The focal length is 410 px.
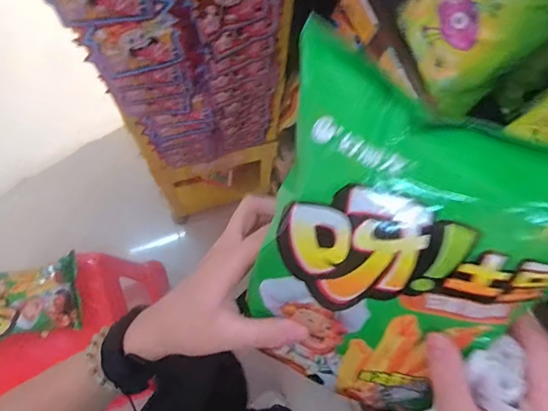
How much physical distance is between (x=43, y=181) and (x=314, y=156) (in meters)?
1.443

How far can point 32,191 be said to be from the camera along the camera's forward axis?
1.366 metres

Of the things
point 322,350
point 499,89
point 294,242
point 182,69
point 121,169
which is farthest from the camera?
point 121,169

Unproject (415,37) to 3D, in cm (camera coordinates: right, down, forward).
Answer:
(15.8, -18.9, 46.4)

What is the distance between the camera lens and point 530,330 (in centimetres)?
22.0

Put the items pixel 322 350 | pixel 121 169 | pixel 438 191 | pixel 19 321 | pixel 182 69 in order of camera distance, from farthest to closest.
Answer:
1. pixel 121 169
2. pixel 19 321
3. pixel 182 69
4. pixel 322 350
5. pixel 438 191

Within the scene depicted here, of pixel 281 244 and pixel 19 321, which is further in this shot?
pixel 19 321

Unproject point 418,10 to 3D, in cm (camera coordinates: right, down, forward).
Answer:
(15.7, -21.2, 45.0)

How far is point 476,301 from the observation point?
0.668 ft

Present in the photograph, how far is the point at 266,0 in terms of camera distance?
1.992ft

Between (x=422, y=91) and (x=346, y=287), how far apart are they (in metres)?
0.348

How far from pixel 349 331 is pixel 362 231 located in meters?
0.072

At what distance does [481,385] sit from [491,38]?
0.324m

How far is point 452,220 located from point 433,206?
11 mm

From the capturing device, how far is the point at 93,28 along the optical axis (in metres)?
0.553

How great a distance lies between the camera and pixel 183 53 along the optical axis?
633mm

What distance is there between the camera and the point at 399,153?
17.3cm

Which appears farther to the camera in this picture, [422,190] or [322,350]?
[322,350]

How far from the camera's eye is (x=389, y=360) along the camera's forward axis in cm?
24.3

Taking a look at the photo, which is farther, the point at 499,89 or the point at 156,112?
the point at 156,112

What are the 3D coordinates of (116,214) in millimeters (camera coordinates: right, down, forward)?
(-592, 34, 1519)

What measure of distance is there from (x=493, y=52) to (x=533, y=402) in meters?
0.326

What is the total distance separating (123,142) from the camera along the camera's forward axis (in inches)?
56.07
